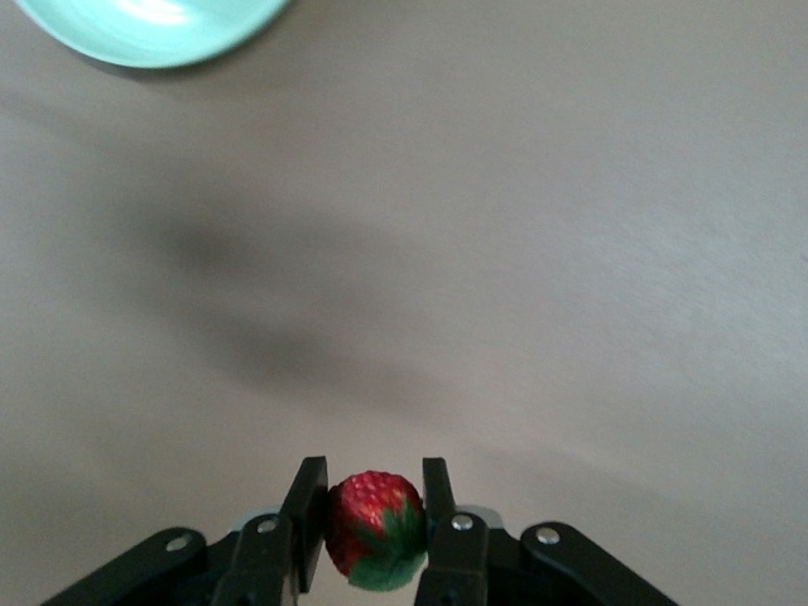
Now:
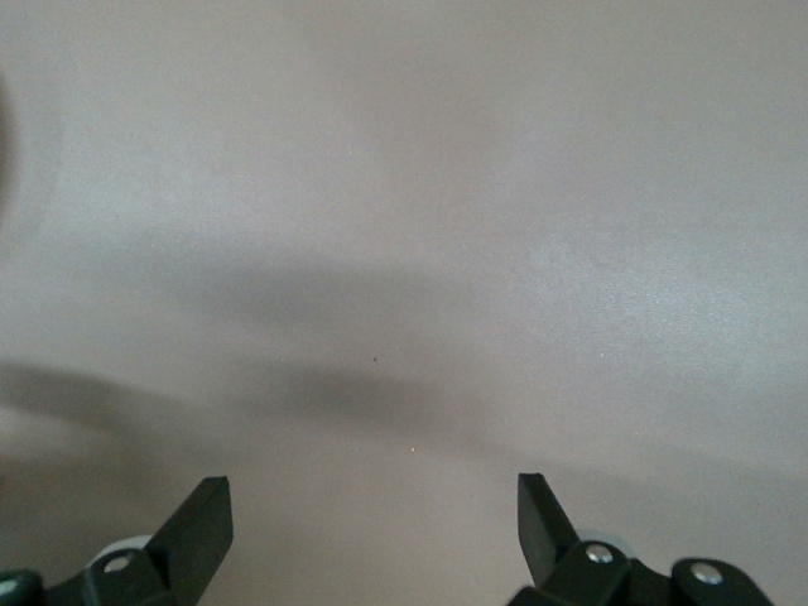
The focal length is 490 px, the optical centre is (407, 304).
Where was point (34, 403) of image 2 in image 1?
[360, 254]
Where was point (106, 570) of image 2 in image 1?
on the gripper
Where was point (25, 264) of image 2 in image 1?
[377, 85]
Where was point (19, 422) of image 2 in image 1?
[337, 274]
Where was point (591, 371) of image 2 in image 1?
out of view
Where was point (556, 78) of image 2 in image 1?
out of view
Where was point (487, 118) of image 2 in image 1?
out of view
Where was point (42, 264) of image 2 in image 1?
[398, 88]
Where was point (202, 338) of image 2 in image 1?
[593, 206]
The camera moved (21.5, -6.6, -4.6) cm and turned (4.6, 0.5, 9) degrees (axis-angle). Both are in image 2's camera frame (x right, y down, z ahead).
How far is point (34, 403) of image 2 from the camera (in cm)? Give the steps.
Same point in image 1: (360, 254)
Lens distortion: small
With the camera's turn undone = (360, 254) rotated by (-4.6, -0.5, -9) degrees = (352, 302)
Parallax in x = 352 - 34 = 318 px
Pixels from centre = 352 - 407 = -55 px
Depth = (focal length · move right - pixels from centre · move ahead) / parallax = (490 · 21.5 - (-55) · (-4.6)) / 318 = (10535 - 253) / 318 = 10282 / 318 = 32.3 cm
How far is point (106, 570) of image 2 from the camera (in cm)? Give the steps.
Same point in image 1: it moves with the camera, so can't triangulate
Estimated depth ≈ 10.0 cm
